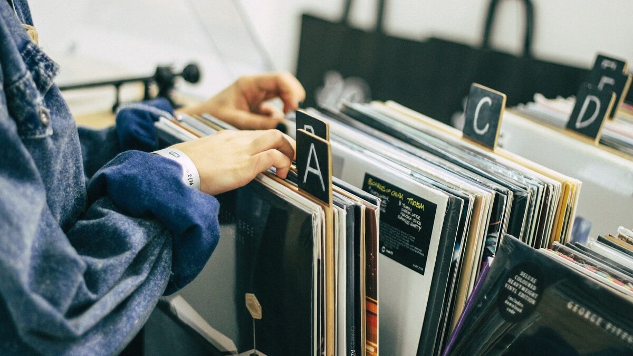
The black chalkboard tag @ (314, 166) length? Roughly is fine.
Answer: 3 inches
depth from camera for the white wristband
Roughly is fine.
Answer: 37 inches
how far apart the white wristband @ (184, 164) and the black chalkboard tag @ (314, 166)
Roughly is fine.
Answer: 6 inches
